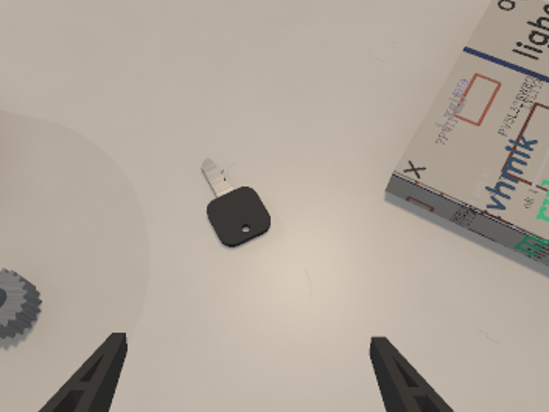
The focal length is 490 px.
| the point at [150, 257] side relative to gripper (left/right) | left |
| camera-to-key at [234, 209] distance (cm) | 22.9 |
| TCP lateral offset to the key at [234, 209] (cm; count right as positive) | -0.7 |
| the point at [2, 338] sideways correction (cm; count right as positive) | -10.7 |
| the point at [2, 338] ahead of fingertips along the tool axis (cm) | 6.6 |
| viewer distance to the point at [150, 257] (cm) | 22.6 |
